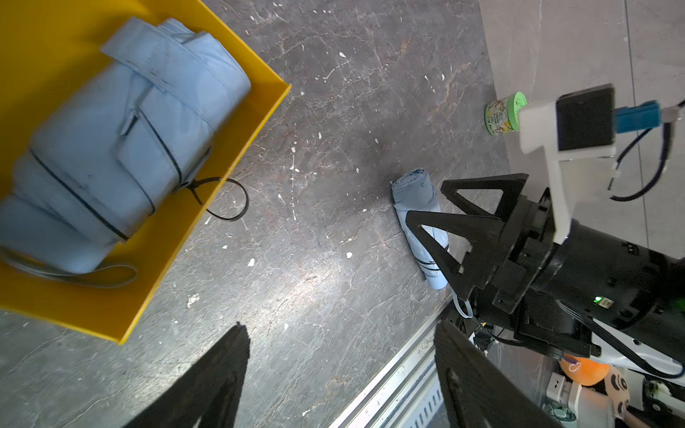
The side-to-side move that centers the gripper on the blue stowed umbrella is 130 mm left.
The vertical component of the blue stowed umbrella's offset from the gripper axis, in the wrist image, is 56 mm up.
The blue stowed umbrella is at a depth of 141 mm.
